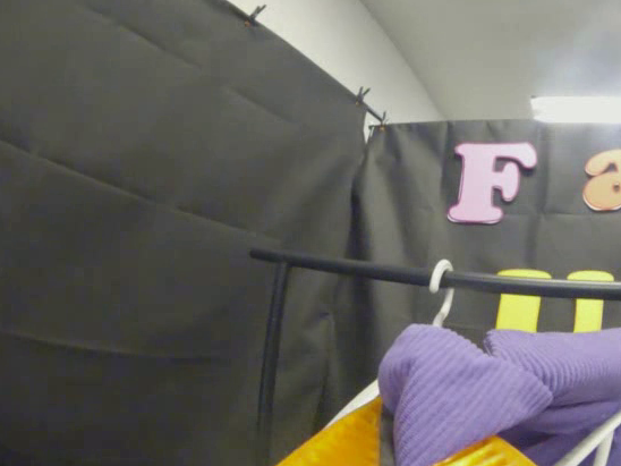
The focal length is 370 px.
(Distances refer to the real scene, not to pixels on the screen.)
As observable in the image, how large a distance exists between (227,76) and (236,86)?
48 millimetres

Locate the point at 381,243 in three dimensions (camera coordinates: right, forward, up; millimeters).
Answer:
(224, 1134, -38)

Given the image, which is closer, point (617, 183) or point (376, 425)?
point (376, 425)

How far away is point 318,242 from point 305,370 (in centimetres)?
46.0

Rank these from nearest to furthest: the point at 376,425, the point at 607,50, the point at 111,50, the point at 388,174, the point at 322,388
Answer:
the point at 376,425 < the point at 111,50 < the point at 322,388 < the point at 388,174 < the point at 607,50

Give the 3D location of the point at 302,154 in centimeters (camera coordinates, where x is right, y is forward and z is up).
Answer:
(-3.5, 119.8, 29.7)

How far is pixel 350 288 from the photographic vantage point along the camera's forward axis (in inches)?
43.61

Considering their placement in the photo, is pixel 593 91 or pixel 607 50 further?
pixel 593 91

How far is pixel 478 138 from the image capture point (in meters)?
1.16

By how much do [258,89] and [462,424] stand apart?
1180 mm

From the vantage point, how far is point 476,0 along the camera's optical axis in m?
1.63

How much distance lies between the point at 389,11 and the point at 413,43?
1.203 feet

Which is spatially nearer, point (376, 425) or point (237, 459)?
point (376, 425)

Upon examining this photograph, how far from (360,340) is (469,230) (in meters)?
0.51

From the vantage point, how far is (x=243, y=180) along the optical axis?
3.335ft

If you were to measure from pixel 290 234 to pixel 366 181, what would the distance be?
369 millimetres

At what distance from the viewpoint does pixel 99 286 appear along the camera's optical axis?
0.69 meters

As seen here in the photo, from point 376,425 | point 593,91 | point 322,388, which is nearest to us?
point 376,425

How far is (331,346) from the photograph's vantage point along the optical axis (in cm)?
107.1

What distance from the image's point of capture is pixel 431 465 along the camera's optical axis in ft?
0.26

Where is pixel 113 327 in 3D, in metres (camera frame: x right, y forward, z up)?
(-0.452, 0.703, -0.239)

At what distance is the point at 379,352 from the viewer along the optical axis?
0.98 m

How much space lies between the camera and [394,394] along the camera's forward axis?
11.2cm
